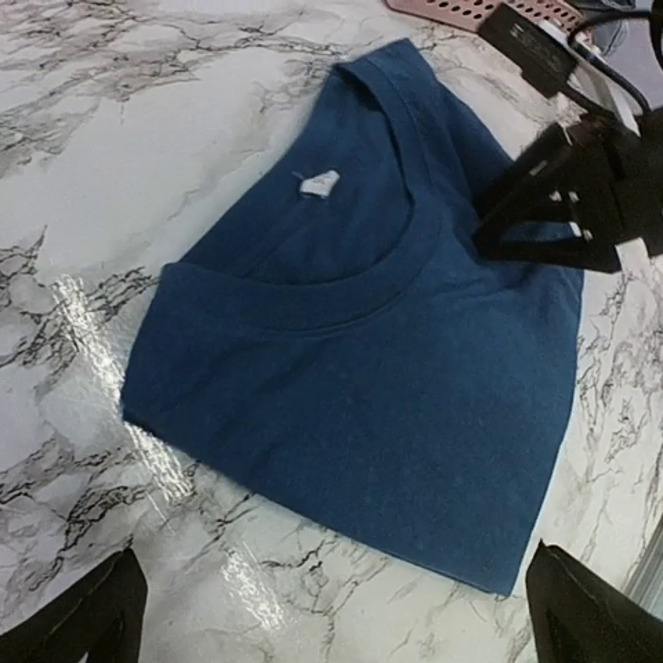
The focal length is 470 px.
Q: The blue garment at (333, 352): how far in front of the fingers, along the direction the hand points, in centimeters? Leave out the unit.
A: 13.1
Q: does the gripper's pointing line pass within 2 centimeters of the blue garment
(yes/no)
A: yes
